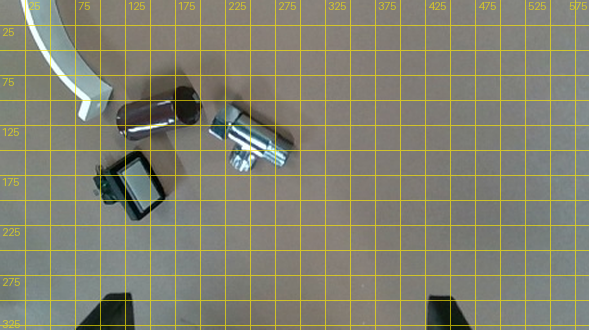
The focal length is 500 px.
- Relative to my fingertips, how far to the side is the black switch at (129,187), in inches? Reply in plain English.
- The side-to-side move that centers the gripper on the black switch at (129,187) is 5.5 inches left.
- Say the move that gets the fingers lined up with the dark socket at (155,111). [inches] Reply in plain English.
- Lining the jaws up with the dark socket at (155,111) requires a translation of 4.0 inches left and 2.4 inches up.
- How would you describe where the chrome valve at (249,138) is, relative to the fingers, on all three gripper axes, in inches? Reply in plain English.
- The hand-frame displacement from the fingertips to the chrome valve at (249,138) is 1.3 inches left, 1.7 inches up and 7.4 inches forward.
